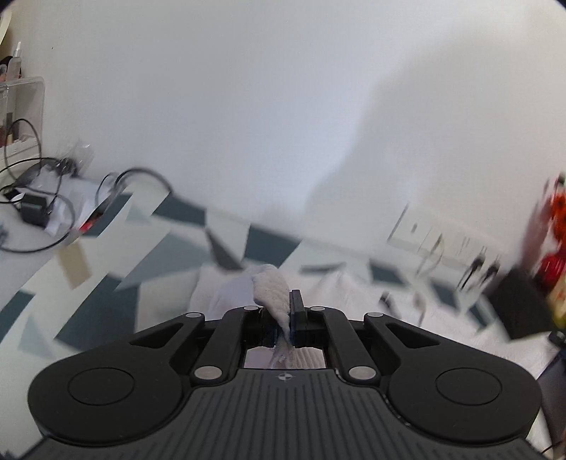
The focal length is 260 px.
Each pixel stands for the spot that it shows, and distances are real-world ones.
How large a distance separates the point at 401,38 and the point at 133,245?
58.5 cm

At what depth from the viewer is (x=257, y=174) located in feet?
1.610

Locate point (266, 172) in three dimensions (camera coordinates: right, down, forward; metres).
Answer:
(-0.034, -0.114, 0.488)

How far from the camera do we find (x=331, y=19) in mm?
340

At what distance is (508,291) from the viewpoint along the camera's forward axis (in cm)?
55.9

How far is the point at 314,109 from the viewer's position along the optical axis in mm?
427

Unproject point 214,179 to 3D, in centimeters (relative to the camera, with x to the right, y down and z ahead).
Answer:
(-13.6, -10.4, 49.6)

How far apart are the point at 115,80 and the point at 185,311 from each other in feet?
1.504

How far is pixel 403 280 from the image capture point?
1.812 ft

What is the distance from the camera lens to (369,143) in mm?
455

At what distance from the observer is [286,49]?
371mm

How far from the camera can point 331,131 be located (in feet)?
1.466

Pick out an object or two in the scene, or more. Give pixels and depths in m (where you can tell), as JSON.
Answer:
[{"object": "white wall", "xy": [283, 105], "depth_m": 0.425}, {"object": "white garment", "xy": [272, 293]}]

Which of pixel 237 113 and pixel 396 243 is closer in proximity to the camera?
pixel 237 113

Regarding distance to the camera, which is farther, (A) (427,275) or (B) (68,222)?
(A) (427,275)

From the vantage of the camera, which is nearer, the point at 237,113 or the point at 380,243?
the point at 237,113

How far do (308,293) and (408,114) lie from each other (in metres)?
0.372

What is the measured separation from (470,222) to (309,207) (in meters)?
0.405
